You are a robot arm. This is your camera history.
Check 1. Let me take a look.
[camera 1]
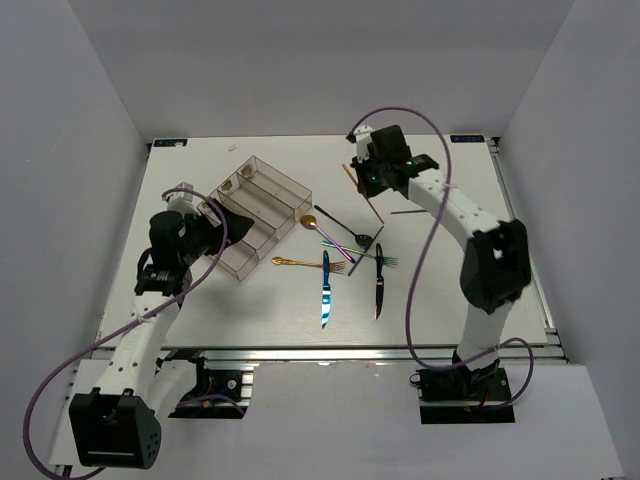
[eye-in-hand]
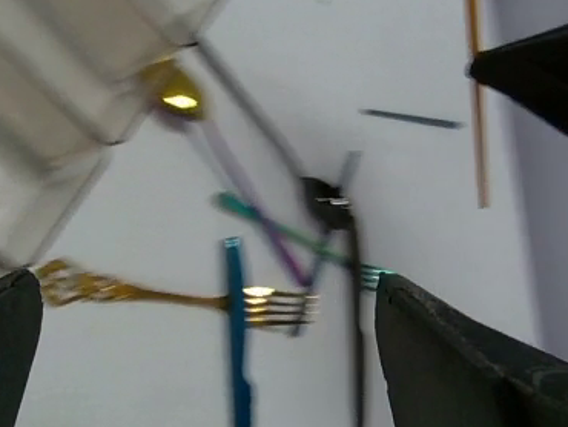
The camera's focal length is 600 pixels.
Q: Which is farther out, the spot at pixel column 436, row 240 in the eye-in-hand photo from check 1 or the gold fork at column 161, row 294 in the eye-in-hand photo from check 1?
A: spot at pixel column 436, row 240 in the eye-in-hand photo from check 1
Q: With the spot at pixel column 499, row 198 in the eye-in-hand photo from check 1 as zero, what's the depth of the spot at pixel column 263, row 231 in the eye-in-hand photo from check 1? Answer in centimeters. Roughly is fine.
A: -34
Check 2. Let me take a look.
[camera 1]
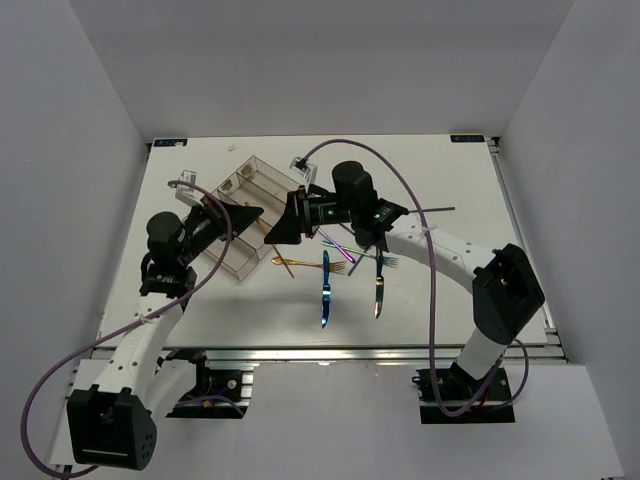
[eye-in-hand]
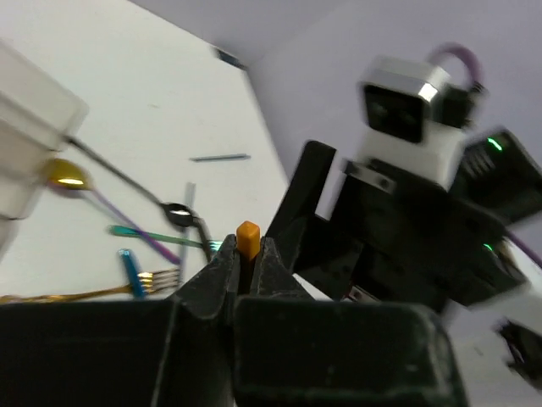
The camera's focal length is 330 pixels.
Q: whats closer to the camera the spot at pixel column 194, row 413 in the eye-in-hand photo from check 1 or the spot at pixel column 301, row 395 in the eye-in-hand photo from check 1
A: spot at pixel column 194, row 413 in the eye-in-hand photo from check 1
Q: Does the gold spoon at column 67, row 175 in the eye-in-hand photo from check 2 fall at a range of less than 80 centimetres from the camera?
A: yep
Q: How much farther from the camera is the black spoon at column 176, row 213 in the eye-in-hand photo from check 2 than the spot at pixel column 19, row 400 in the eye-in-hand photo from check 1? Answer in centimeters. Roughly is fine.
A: 36
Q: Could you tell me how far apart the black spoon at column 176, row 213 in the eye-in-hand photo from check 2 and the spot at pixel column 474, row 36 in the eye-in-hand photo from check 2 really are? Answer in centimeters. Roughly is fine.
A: 72
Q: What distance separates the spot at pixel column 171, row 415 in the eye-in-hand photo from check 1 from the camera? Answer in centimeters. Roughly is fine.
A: 37
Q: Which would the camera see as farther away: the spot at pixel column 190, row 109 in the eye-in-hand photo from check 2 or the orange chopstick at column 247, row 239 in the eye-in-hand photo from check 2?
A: spot at pixel column 190, row 109 in the eye-in-hand photo from check 2
